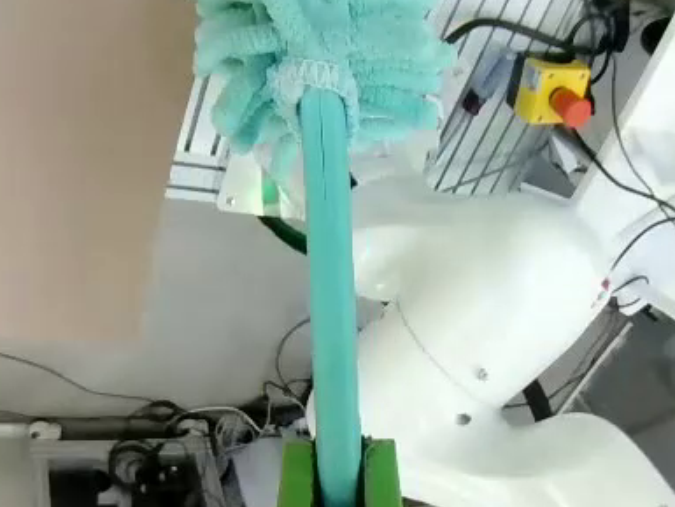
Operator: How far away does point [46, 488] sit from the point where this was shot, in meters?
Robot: 1.646 m
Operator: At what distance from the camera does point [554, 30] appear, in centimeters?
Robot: 71.3 cm
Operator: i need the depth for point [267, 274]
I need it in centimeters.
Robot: 176.5 cm
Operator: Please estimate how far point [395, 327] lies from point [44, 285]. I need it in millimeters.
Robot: 323 mm
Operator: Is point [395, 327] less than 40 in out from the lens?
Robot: yes
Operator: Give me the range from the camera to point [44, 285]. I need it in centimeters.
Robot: 53.3 cm
